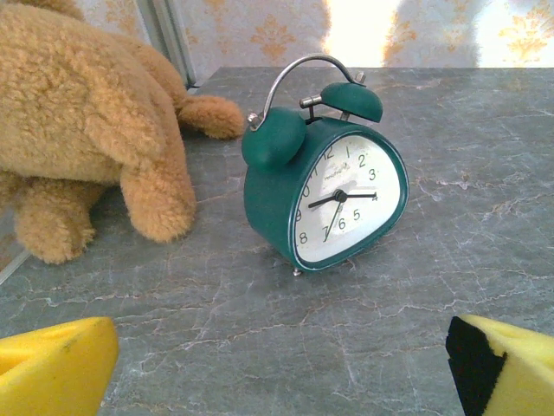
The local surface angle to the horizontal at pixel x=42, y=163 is 69°.
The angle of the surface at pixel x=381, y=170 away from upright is 10°.
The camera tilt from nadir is 47°.
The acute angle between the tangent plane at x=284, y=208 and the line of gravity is 27°.
